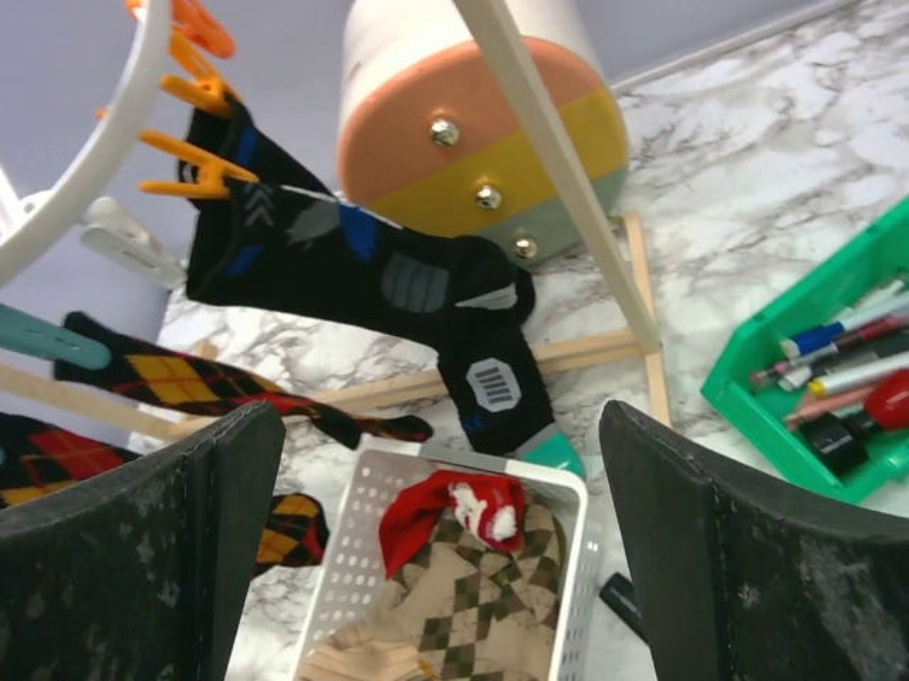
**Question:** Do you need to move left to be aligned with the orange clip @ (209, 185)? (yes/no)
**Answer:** Yes

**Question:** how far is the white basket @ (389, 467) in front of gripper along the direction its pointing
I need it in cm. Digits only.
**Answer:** 16.2

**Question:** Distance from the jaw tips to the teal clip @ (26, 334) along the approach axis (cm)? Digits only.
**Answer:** 9.0

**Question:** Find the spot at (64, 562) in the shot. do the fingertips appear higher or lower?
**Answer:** Higher

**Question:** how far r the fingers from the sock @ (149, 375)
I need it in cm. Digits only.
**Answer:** 22.0

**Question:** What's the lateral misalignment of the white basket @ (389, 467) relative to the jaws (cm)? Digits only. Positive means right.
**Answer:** -5.6

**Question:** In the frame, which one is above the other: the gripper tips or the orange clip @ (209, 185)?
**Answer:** The orange clip @ (209, 185)

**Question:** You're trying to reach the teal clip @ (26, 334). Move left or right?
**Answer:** left

